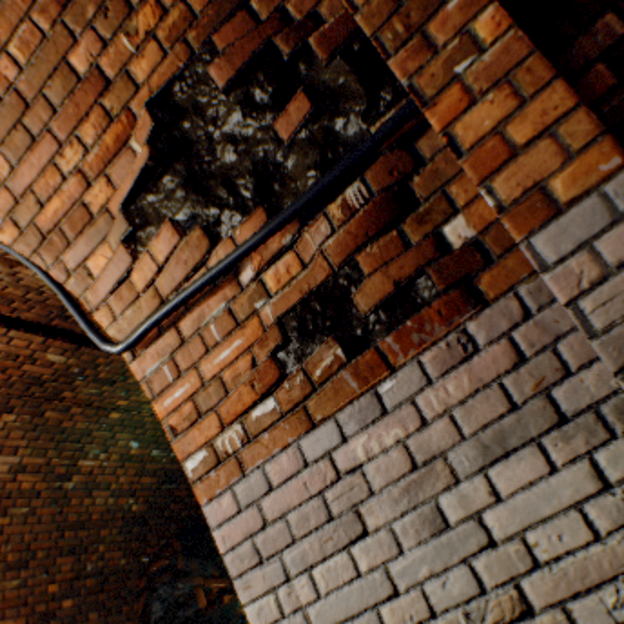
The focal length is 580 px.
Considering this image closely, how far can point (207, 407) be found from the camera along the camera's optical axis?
2.03 metres

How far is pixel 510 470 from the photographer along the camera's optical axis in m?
1.45

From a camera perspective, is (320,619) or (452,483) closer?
(452,483)

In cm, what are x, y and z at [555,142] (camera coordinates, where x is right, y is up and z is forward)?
(55, 36, 138)

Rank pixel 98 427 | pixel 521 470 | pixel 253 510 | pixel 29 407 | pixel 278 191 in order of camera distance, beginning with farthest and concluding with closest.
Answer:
pixel 98 427 → pixel 29 407 → pixel 278 191 → pixel 253 510 → pixel 521 470

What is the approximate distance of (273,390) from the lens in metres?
1.88

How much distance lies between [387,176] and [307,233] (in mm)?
300

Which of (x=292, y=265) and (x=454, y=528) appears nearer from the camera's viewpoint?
(x=454, y=528)

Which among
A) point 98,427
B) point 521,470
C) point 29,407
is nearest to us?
point 521,470

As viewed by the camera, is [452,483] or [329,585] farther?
[329,585]

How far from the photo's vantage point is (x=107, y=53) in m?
2.27

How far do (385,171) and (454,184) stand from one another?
8.2 inches

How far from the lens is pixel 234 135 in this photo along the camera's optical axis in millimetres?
2111

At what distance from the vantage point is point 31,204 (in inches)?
97.1

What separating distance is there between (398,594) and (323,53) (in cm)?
164

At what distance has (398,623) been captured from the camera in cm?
149

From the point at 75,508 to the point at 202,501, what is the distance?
5.04 metres

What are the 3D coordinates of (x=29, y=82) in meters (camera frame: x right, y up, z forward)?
(-1.06, 0.83, 2.37)

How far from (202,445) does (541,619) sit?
121 cm

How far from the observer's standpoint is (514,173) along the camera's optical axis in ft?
4.64

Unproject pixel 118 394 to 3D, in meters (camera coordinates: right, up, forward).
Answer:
(-1.93, -0.86, 5.77)

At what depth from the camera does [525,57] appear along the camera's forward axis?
4.81 feet

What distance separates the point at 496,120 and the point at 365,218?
468mm
